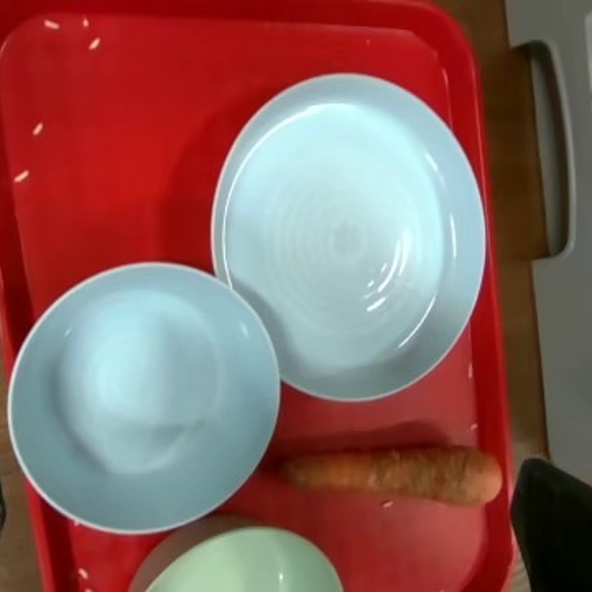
**Against the bowl at (147, 380), is the carrot positioned right or left in this shot?
a. left
b. right**
b. right

**Where is the carrot vertically in the frame compared to the bowl at (147, 380), up or down?
a. up
b. down**
b. down

